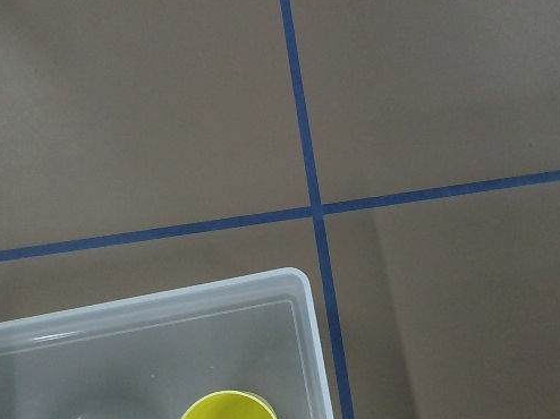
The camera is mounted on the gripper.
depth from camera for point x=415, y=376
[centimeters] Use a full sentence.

The range from the camera to point x=415, y=376 is 45 cm.

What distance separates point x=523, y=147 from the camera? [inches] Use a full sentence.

From where the picture was taken, point x=523, y=147 is about 19 in away.

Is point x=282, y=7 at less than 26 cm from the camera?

No

